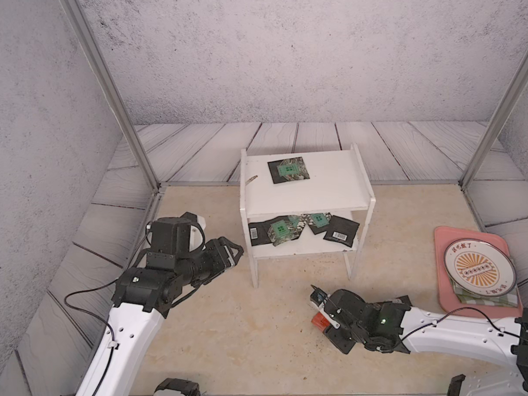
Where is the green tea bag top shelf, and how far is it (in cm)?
(291, 169), 80.0 cm
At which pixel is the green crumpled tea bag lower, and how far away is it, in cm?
(289, 229), 88.7 cm
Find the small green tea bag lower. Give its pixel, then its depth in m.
(319, 223), 0.910 m
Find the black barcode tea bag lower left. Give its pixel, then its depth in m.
(258, 232), 0.891 m
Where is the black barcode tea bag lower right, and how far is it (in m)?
(339, 230), 0.883 m
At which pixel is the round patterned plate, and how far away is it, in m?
(478, 266), 0.986 m
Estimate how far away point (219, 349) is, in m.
0.854
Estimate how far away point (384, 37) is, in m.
0.887
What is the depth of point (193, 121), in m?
1.079
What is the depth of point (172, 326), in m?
0.897
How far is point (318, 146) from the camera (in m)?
1.158
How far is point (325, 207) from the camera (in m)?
0.724
